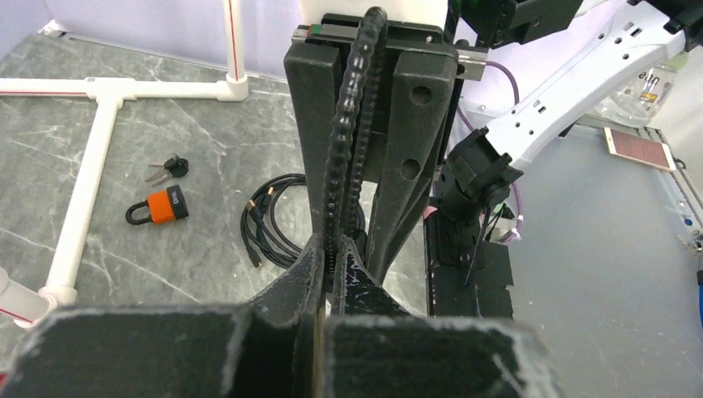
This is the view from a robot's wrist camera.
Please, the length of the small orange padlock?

About 7.6 cm

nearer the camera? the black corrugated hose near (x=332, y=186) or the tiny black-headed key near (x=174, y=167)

The black corrugated hose

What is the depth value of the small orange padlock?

About 46.2 cm

